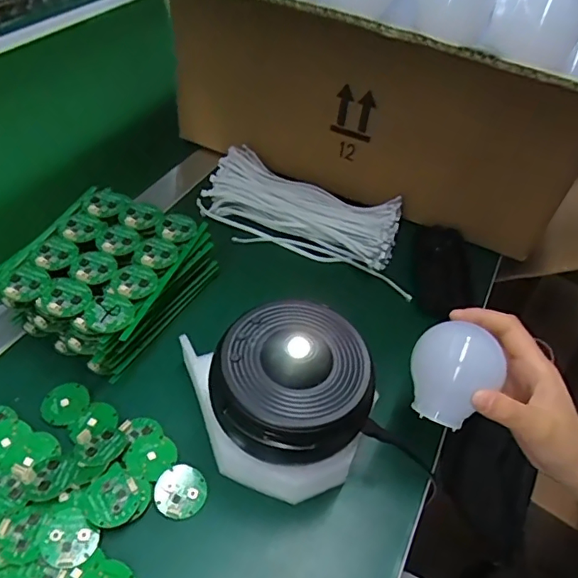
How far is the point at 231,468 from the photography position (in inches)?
14.42

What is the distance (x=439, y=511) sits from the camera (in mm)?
678

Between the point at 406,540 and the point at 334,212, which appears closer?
the point at 406,540

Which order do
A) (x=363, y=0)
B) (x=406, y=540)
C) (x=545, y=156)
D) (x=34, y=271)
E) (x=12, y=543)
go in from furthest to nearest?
(x=363, y=0), (x=545, y=156), (x=34, y=271), (x=406, y=540), (x=12, y=543)

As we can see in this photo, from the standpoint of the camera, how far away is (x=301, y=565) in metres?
0.336

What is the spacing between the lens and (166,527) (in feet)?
1.119

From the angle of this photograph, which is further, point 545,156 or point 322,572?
point 545,156

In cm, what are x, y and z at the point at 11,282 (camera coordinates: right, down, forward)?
(-20.8, -0.5, 38.4)

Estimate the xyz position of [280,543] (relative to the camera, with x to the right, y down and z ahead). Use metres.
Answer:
(-0.006, 0.171, 0.343)

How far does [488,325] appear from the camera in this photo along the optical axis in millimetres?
345

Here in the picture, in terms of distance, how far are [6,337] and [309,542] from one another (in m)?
0.294

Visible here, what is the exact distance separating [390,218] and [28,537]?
0.388m

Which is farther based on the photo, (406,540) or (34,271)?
(34,271)

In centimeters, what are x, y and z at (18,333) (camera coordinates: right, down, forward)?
(-22.9, 3.8, 43.3)

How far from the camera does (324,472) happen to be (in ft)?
1.174

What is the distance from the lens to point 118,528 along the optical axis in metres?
0.335

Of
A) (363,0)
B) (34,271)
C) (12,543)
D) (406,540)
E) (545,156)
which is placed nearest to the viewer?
(12,543)

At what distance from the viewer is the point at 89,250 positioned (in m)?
0.420

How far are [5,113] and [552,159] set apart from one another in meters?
0.689

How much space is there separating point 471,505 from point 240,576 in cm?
44.1

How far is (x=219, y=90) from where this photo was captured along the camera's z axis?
0.522 metres

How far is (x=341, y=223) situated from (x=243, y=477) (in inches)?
10.17

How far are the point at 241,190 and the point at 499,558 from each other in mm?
540
